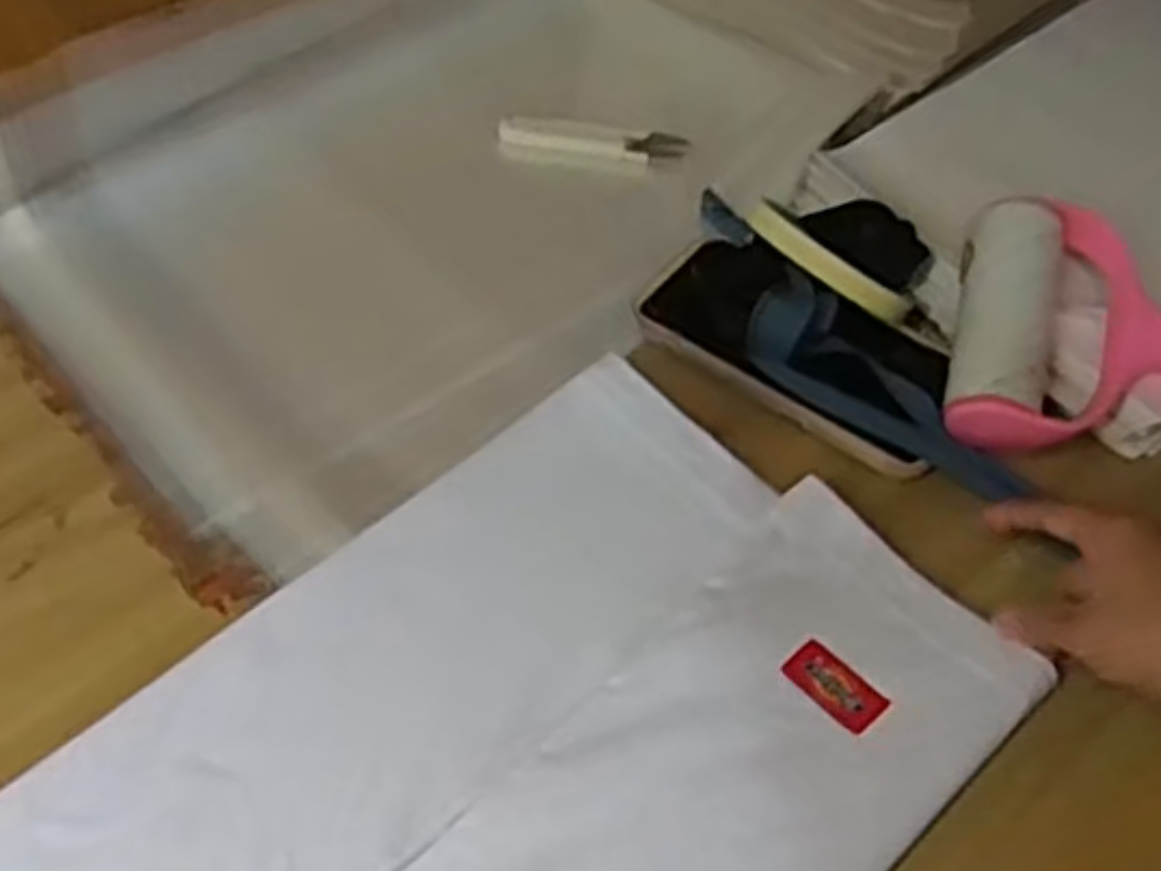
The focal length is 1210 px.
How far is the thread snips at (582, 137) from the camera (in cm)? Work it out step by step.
Endpoints: (497, 128), (688, 151)
Actual size ≈ 10.6 cm
Size in pixels = √((688 − 497)² + (151 − 128)²) = 192 px
Depth = focal length × actual size ÷ size in pixels = 1210 × 10.6 ÷ 192 = 66.8 cm
